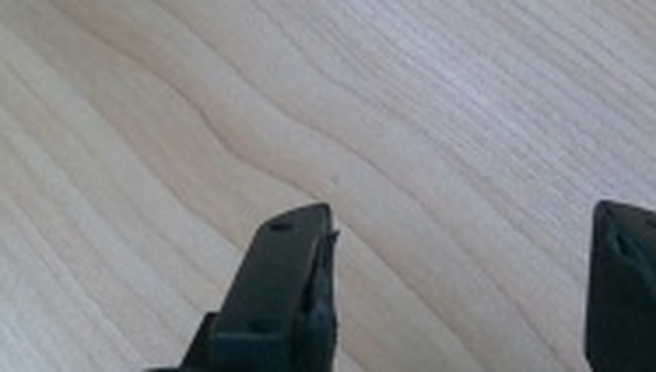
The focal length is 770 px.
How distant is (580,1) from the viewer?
175mm

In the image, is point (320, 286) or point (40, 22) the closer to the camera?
point (320, 286)

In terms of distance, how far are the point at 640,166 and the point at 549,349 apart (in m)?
0.045

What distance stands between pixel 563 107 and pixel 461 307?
0.051m

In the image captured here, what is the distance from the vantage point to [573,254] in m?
0.154

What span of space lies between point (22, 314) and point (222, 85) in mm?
66

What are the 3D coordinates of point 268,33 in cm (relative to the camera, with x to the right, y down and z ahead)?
(-1.4, -3.6, 18.4)

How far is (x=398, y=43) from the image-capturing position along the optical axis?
0.178 metres

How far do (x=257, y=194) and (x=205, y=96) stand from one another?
0.028m

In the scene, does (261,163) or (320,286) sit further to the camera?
(261,163)

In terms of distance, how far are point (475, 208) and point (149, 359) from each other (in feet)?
0.244

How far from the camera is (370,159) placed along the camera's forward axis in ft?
0.551

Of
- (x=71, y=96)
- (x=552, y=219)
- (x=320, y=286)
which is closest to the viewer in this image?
(x=320, y=286)

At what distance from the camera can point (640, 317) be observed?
0.081 m

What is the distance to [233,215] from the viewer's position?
168mm

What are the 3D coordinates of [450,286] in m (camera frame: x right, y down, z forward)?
(0.026, 0.021, 0.155)

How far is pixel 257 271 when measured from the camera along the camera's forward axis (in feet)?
0.278

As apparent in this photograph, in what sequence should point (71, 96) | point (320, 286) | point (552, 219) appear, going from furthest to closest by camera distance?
point (71, 96) → point (552, 219) → point (320, 286)

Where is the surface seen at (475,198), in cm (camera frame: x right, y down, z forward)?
(3.2, 0.3, 16.1)

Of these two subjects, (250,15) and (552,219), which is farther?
(250,15)

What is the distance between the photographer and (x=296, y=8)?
18.5 cm

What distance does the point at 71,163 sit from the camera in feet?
0.584
